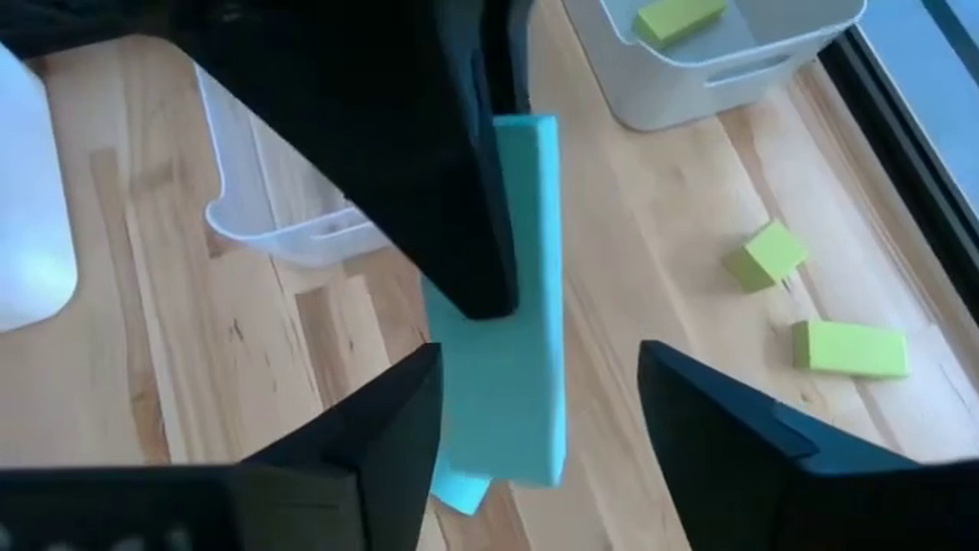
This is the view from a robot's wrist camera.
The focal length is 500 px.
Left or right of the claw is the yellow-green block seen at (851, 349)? Looks like right.
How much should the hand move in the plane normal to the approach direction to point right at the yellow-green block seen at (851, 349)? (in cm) It's 20 cm right and 9 cm down in the gripper's frame.
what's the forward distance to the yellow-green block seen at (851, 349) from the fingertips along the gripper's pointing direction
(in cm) Approx. 17 cm.
